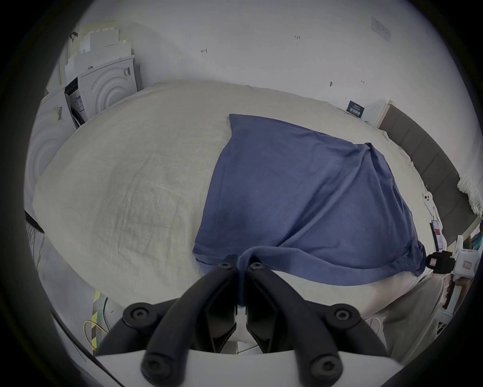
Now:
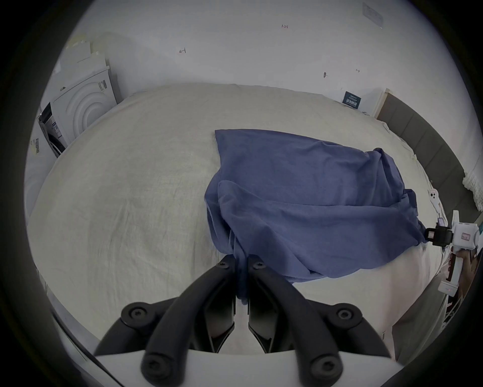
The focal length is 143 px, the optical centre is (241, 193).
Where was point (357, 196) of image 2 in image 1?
[342, 170]
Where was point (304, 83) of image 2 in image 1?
[312, 90]
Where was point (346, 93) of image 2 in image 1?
[350, 102]
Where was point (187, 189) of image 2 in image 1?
[204, 146]
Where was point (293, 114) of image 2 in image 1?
[296, 112]
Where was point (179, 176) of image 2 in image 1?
[199, 139]
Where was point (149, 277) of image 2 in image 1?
[162, 199]
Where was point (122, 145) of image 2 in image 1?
[149, 118]
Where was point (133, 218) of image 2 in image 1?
[157, 161]
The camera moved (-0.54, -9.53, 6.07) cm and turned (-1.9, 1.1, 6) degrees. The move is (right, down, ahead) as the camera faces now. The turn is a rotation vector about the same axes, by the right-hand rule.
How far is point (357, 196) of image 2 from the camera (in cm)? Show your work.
Same point in image 1: (342, 170)
Lens distortion: too large to triangulate
Depth ≈ 22.5 cm
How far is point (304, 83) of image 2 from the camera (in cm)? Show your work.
Same point in image 1: (312, 90)
Lens distortion: too large to triangulate
Depth ≈ 74.1 cm
